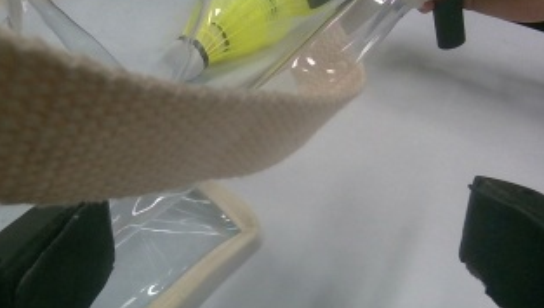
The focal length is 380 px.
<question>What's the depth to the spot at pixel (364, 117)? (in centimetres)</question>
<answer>It's roughly 29.1 cm from the lens.</answer>
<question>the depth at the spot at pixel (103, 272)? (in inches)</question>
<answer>Maybe 3.2 in.</answer>
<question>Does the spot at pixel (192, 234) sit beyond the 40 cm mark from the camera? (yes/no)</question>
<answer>no</answer>
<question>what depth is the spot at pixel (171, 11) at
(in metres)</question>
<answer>0.390 m from the camera.</answer>
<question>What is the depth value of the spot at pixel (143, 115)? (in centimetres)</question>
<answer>It's roughly 4.2 cm from the lens.</answer>
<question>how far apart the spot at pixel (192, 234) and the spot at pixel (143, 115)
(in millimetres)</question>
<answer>approx 146 mm</answer>
